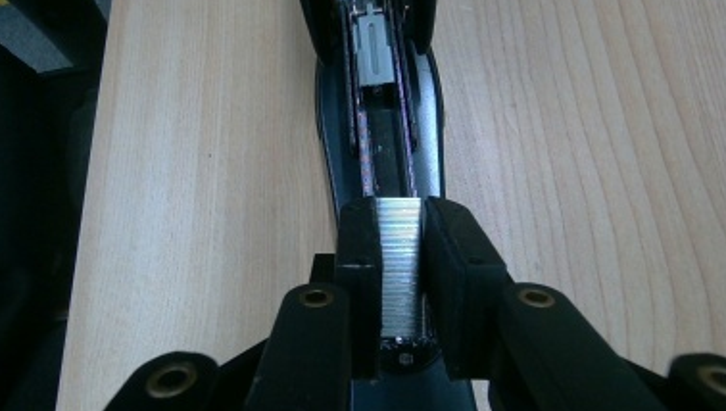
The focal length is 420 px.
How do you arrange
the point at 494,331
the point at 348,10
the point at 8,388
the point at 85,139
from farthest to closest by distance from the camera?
the point at 85,139 > the point at 8,388 > the point at 348,10 > the point at 494,331

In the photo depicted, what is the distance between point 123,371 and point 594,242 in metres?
0.191

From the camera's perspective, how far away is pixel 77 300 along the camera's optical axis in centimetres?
17.3

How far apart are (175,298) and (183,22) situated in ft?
0.451

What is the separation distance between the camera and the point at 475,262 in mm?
74

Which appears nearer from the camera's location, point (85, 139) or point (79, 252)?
point (79, 252)

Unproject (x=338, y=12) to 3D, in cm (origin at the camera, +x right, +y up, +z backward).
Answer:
(-0.9, 7.0, -15.1)

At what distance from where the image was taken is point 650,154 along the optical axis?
0.557ft

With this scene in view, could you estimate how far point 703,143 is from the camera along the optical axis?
169 millimetres

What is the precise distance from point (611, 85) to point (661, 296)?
90 mm

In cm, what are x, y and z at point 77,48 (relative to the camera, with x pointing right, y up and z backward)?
(-27.8, 15.3, -40.4)

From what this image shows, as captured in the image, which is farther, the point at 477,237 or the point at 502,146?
the point at 502,146

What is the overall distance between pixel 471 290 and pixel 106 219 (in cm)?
17.1

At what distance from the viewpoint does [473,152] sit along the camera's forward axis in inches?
6.97

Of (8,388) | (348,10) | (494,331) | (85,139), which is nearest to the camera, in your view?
(494,331)

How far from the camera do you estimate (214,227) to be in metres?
0.177

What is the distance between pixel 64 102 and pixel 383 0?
288mm

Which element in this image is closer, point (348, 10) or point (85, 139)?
point (348, 10)

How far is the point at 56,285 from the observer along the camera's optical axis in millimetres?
245

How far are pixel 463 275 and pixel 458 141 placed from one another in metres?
0.115

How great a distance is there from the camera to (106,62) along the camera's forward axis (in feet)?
0.675

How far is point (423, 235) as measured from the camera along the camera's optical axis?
0.337 ft

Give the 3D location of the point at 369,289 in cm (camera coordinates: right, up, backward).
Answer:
(0.1, -1.5, -7.6)
